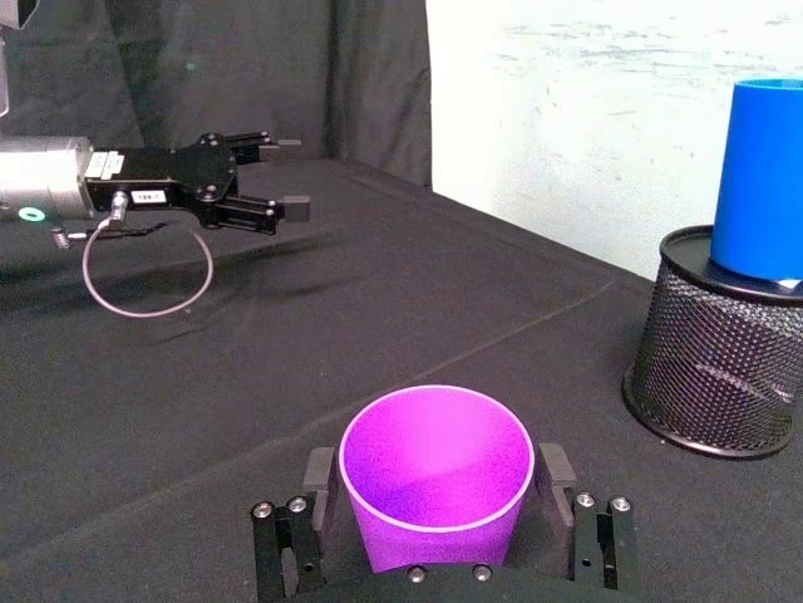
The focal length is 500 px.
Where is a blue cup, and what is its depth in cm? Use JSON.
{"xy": [757, 241], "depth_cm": 22.3}
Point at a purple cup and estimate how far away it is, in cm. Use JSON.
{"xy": [439, 459], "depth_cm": 17.5}
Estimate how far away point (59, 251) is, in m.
0.527
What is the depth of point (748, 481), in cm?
24.5
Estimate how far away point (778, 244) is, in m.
0.218
